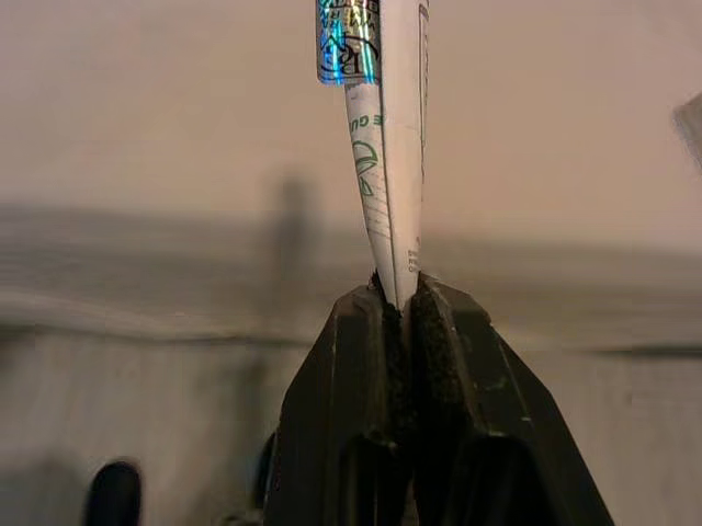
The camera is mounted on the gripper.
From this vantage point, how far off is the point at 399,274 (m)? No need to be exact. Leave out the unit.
0.09

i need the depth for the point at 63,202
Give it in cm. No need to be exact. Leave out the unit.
28

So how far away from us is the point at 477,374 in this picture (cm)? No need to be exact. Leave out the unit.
6

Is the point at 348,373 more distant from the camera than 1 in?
yes

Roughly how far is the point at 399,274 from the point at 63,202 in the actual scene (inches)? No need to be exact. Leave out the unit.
11

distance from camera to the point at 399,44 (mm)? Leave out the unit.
90

